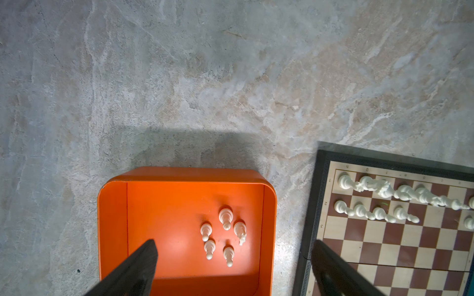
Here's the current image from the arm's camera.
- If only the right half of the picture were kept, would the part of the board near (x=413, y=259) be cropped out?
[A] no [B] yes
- A
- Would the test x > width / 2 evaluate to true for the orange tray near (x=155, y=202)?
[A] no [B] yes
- A
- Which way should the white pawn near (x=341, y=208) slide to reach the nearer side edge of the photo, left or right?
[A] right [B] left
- A
